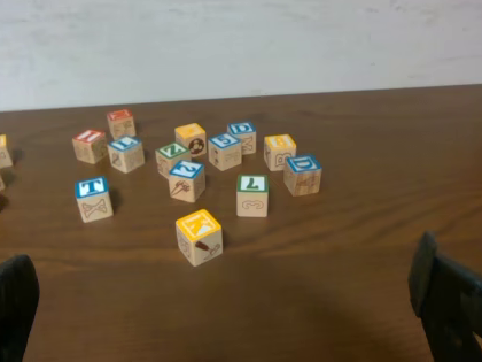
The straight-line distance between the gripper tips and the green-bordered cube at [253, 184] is 26.6cm.
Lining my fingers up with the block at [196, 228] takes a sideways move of 2.1cm to the left.
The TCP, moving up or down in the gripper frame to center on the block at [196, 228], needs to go 11.4cm down.
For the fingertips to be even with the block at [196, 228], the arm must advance 18.5cm.
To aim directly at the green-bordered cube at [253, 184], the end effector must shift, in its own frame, down.
